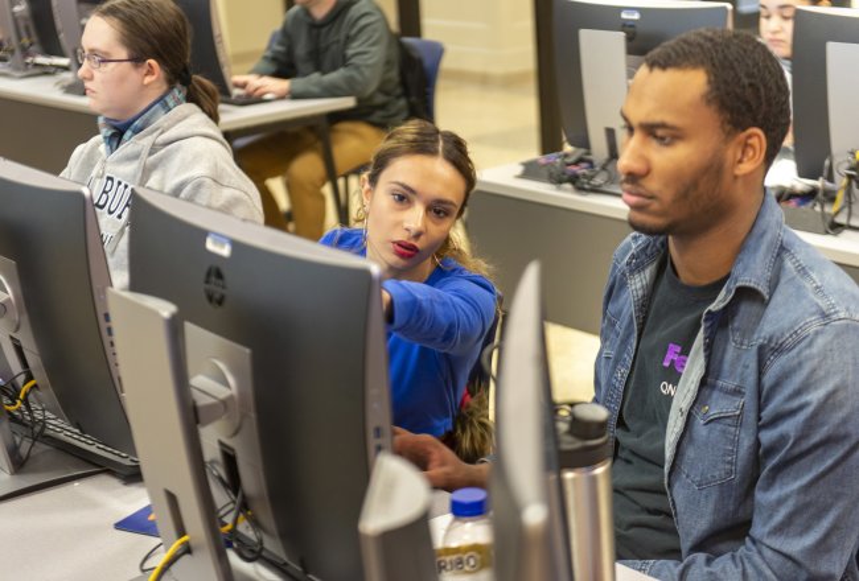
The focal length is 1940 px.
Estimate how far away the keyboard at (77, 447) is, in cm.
281.8
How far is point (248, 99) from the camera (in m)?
5.874
